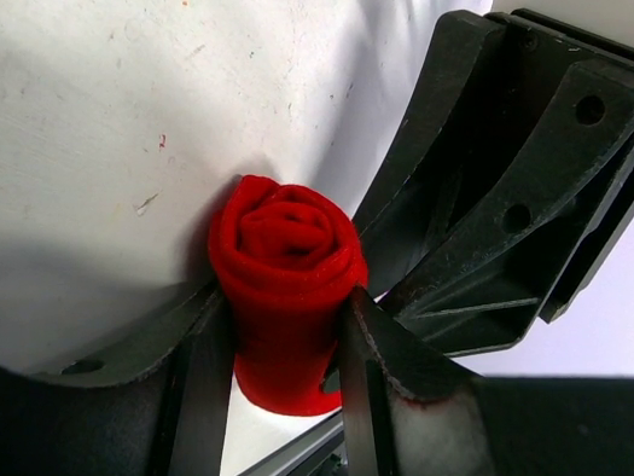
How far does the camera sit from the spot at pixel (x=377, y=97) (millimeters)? around 222mm
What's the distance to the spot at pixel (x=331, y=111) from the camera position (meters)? around 0.180m
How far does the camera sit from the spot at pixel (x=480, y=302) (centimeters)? around 15.8cm
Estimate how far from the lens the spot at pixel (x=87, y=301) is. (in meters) around 0.101m
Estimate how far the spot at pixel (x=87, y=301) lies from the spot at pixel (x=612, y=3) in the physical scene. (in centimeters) around 15.8cm
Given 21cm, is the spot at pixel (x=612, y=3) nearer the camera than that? yes
